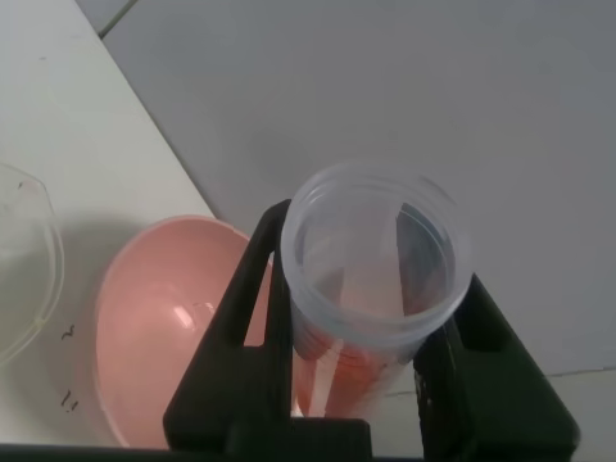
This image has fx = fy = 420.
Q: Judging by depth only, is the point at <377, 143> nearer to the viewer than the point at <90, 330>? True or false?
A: false
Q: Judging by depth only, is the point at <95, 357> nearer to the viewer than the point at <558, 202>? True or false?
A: true
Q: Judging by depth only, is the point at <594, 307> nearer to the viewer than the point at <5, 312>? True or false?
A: false
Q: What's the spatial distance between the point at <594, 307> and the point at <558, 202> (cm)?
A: 8.6 centimetres
